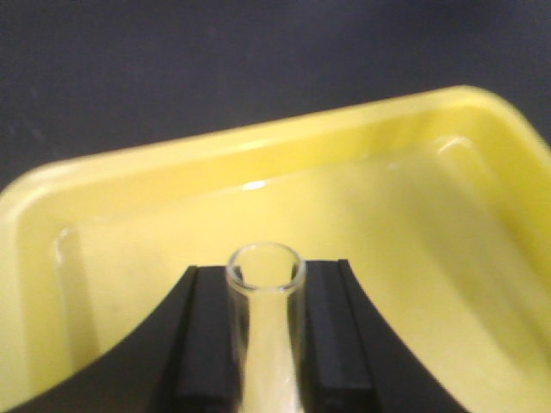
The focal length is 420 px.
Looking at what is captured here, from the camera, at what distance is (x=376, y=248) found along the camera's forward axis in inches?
10.61

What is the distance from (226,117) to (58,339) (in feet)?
0.561

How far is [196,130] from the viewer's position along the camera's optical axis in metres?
0.290

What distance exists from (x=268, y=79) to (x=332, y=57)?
65mm

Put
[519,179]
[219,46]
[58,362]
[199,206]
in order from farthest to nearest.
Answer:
[219,46] > [519,179] > [199,206] > [58,362]

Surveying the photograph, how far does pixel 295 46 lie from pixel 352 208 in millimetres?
153

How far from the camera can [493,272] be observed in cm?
27.5

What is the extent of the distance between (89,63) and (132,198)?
124mm

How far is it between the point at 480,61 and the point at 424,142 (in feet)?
0.423

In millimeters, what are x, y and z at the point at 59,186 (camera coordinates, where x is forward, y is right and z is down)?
(220, -107, -1)

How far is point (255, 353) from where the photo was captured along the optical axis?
0.357ft

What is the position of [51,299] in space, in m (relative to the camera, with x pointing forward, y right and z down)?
(0.208, -0.104, 0.054)

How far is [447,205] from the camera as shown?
29.6cm

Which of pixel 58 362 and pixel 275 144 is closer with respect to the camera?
pixel 58 362

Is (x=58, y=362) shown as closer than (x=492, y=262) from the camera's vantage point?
Yes

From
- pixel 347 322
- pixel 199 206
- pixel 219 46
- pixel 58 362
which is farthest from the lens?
pixel 219 46

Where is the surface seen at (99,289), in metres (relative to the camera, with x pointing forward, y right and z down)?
(0.227, -0.089, 0.054)

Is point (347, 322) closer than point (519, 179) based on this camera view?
Yes

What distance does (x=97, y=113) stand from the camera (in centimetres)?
28.3

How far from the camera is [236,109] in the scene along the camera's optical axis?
0.999 ft

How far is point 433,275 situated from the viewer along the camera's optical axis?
0.267 meters

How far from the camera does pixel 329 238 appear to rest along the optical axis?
0.876 feet

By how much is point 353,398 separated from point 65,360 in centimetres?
17.3
